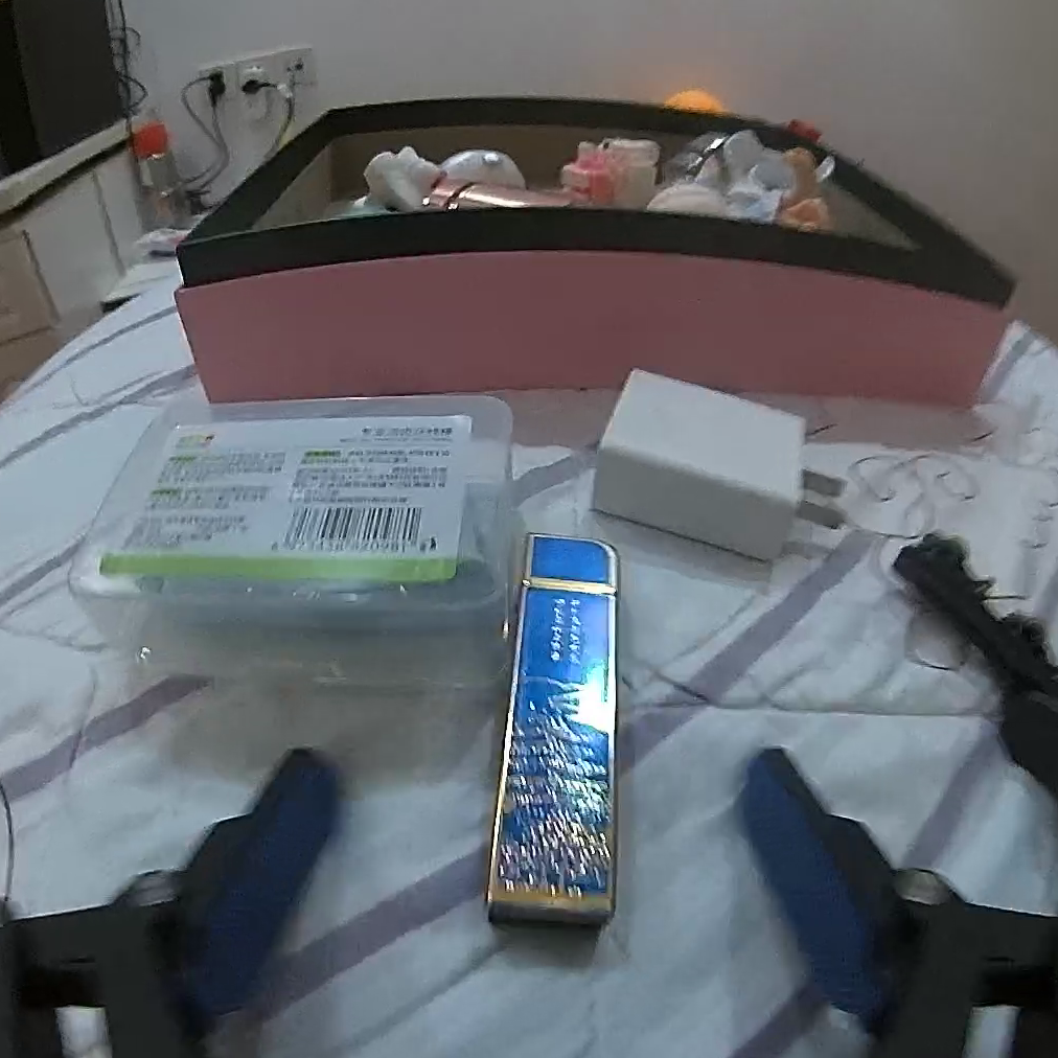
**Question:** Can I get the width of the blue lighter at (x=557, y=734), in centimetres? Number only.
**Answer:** 1.9

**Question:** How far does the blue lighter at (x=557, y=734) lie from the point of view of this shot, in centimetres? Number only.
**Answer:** 10.7

